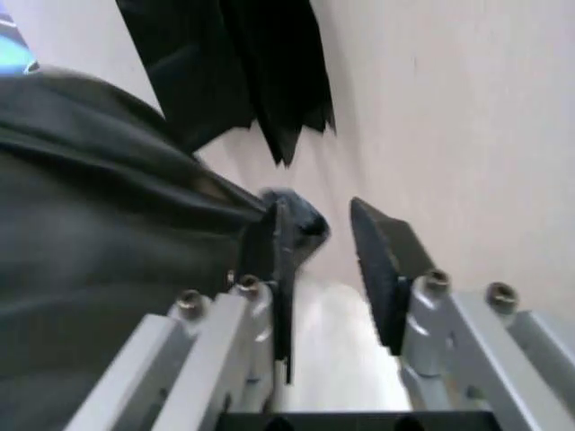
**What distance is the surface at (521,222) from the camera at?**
Its depth is about 42.2 cm.

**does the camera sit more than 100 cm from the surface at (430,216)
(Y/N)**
N.

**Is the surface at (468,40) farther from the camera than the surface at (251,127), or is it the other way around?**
The surface at (251,127), it's more distant.

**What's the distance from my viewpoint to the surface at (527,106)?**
Close to 34.6 cm.

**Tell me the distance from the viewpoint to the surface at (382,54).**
37.8 cm.

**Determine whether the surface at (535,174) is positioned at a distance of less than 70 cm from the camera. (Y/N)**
Y.

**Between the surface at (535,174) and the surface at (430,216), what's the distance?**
I get 14.1 cm.

